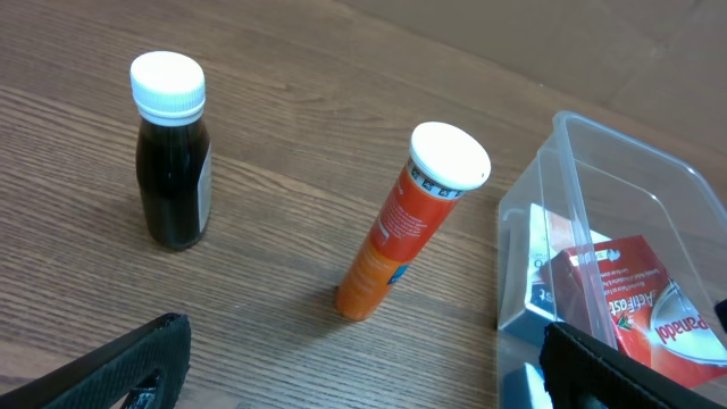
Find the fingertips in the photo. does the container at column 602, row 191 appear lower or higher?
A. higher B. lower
A.
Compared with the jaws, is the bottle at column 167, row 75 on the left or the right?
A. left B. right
A.
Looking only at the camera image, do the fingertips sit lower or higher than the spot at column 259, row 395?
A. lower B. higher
B.
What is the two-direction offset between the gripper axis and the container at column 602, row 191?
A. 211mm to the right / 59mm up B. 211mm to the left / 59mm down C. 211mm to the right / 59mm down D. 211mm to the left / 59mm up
C.
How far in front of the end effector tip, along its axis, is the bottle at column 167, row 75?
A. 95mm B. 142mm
A.
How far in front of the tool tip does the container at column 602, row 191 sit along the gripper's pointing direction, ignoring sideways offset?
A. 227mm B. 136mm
A.
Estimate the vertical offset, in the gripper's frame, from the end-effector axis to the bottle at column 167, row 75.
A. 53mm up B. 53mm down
A.
